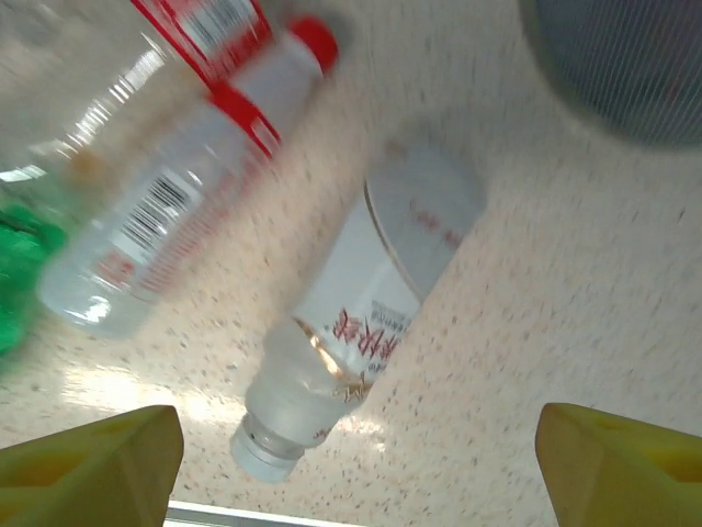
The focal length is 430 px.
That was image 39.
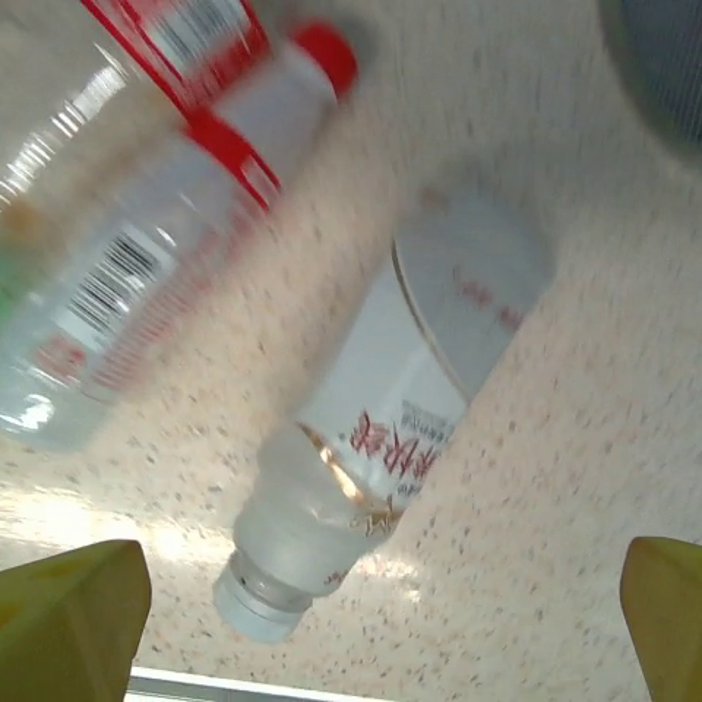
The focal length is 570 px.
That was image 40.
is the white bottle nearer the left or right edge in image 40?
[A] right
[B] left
B

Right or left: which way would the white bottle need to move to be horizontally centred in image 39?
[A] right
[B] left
A

